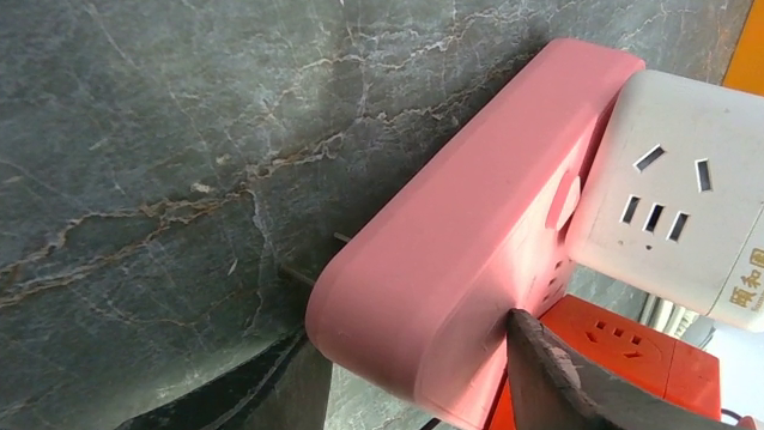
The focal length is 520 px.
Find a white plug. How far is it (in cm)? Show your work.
Position in the image: (727, 168)
Endpoints: (674, 301), (755, 96)
Size in pixels = sqrt((755 - 674)^2 + (301 - 96)^2) = 220 px
True size: about 5.6 cm
Depth = focal length * true size / size in pixels = 520 * 5.6 / 220 = 13.2 cm
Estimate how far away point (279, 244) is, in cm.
12.9
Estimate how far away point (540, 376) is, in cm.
10.1
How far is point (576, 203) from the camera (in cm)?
14.9
